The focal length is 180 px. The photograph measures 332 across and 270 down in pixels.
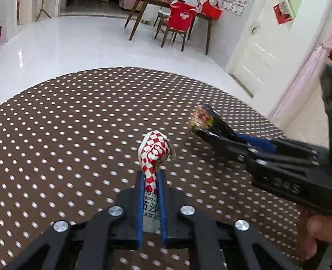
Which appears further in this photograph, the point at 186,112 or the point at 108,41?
the point at 108,41

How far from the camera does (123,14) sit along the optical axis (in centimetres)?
345.2

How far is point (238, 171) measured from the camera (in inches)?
7.70

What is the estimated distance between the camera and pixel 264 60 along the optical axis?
1999mm

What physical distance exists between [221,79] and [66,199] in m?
2.508

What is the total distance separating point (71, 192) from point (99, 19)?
3.955 m

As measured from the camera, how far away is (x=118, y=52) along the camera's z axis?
6.409ft

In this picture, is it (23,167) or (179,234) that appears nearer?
(179,234)

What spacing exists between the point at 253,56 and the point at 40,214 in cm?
274.8

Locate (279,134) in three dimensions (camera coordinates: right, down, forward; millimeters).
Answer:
(227, 0, 300)

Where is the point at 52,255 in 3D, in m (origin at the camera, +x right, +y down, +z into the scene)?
(-0.040, 0.044, 0.043)

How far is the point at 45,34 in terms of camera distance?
75.56 inches

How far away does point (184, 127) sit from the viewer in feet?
0.717

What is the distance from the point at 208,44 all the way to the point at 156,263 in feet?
10.817

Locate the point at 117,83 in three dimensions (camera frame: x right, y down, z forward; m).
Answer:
(-0.069, -0.074, 0.240)

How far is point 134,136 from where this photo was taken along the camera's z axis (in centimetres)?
18.4

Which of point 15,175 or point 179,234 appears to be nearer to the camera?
point 179,234

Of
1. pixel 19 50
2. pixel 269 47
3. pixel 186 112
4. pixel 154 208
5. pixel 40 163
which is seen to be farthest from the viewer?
pixel 269 47

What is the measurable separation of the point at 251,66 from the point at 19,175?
8.969 ft

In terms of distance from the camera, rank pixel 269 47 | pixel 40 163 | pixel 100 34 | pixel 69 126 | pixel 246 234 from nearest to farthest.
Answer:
pixel 246 234
pixel 40 163
pixel 69 126
pixel 269 47
pixel 100 34

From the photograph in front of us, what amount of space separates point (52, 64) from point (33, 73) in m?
0.233

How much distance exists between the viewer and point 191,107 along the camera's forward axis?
25.3cm

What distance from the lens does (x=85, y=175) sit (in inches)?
5.40
